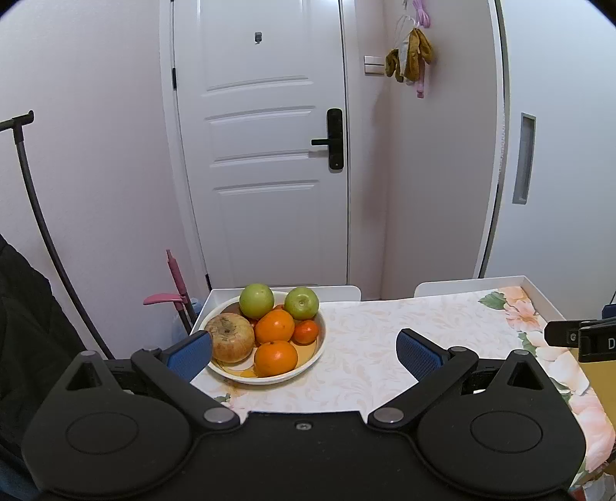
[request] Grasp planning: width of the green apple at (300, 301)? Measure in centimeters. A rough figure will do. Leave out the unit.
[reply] 5
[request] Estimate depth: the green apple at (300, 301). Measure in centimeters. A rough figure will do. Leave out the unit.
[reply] 43
